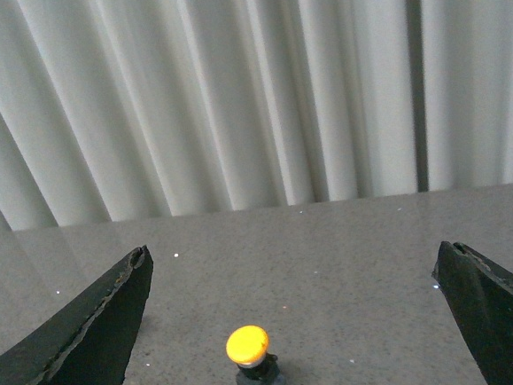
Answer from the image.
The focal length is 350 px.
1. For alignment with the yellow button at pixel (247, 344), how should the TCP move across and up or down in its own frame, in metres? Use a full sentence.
It's 0.015 metres to the left and 0.212 metres down in the gripper's frame.
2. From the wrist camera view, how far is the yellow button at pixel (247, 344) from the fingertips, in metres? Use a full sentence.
The yellow button at pixel (247, 344) sits 0.242 metres from the gripper's fingertips.
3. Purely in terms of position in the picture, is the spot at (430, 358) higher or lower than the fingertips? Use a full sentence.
The spot at (430, 358) is lower in the picture.
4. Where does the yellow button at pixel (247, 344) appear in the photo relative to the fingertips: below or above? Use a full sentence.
In the photo, the yellow button at pixel (247, 344) is below the fingertips.
